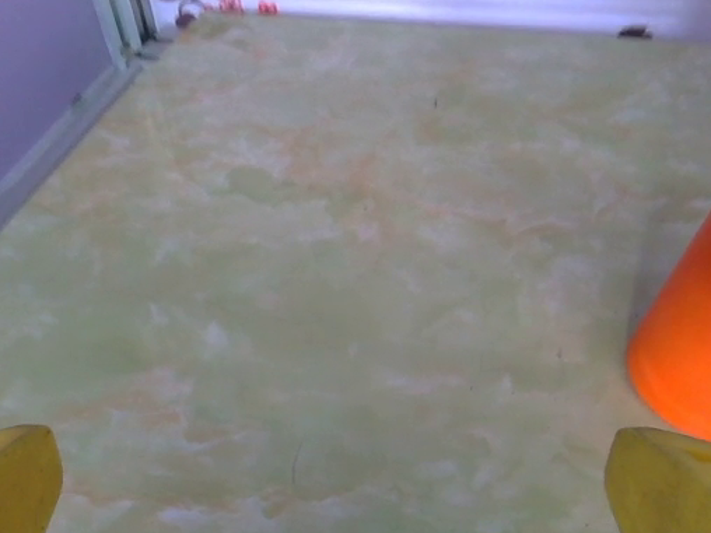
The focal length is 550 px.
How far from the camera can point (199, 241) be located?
0.262 m

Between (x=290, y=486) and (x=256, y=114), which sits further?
(x=256, y=114)

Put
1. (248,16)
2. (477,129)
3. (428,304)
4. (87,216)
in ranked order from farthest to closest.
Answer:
(248,16) > (477,129) > (87,216) > (428,304)

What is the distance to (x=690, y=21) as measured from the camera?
40.8 cm

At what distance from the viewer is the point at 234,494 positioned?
0.182m

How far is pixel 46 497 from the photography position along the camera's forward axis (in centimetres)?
9.0

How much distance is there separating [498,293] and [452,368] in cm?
4.5

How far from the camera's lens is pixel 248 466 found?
18.8 centimetres

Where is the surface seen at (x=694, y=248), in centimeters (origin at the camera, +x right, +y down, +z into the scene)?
(10.6, -0.6, 17.6)

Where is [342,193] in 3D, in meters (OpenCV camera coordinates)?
(-0.007, -0.038, 0.286)

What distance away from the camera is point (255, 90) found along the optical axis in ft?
1.177

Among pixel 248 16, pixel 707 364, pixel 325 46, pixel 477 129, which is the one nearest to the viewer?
pixel 707 364

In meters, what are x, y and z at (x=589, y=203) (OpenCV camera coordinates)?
(0.118, -0.032, 0.283)

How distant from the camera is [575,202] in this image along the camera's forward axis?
11.13 inches

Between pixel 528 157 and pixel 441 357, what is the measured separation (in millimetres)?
145

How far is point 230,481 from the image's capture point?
0.184 meters

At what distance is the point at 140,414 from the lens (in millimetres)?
200

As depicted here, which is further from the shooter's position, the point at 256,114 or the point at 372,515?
the point at 256,114

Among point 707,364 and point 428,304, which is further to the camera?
point 428,304

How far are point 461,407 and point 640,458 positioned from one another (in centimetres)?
11.9

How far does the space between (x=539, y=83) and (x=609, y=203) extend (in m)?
0.120

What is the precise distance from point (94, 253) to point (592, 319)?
0.739 ft

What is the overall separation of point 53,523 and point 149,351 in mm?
68
